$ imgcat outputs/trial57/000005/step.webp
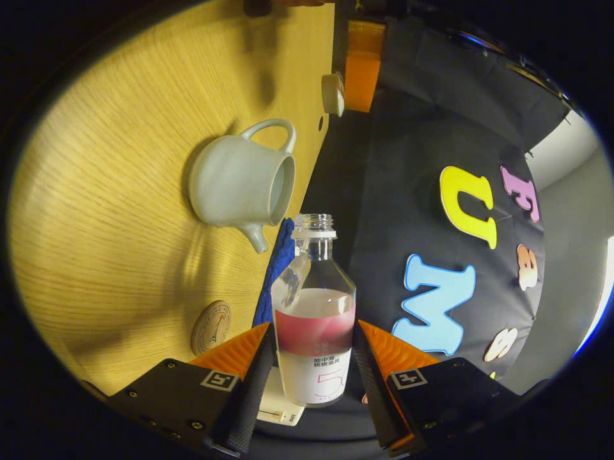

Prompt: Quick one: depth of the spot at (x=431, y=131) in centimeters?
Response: around 62.1 cm

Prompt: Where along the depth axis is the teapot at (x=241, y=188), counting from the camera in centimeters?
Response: around 10.0 cm

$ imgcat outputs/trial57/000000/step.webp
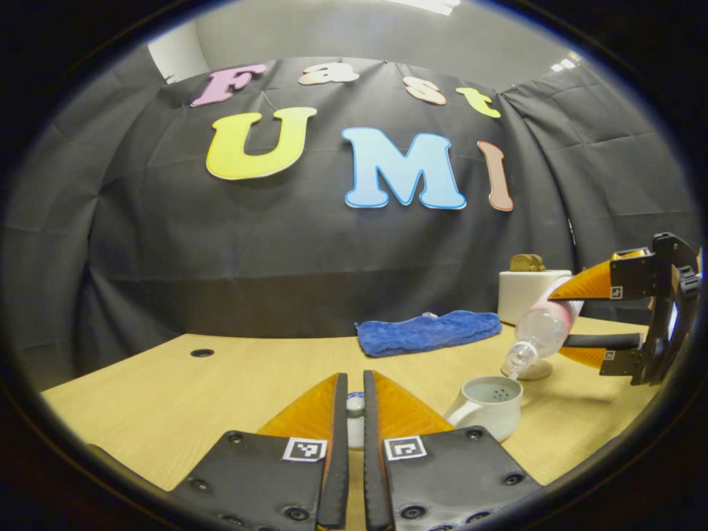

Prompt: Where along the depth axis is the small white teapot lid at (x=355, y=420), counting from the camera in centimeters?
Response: around 8.7 cm

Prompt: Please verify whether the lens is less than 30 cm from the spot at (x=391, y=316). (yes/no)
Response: no

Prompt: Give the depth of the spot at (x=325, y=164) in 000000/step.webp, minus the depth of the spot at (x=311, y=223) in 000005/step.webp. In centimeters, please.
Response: 50.8 cm

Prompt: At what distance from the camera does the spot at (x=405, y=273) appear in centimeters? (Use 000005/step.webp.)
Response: around 53.1 cm

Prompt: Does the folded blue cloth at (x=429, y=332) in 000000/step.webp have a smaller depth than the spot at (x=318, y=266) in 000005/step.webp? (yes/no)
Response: no

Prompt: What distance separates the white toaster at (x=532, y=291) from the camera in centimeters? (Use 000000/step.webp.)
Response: around 49.3 cm

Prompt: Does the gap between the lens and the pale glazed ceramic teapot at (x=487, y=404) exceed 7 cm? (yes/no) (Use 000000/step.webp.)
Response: yes

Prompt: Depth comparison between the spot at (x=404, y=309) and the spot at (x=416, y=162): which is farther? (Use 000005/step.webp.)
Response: the spot at (x=416, y=162)

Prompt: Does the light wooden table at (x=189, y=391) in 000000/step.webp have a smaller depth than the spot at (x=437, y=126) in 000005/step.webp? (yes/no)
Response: yes

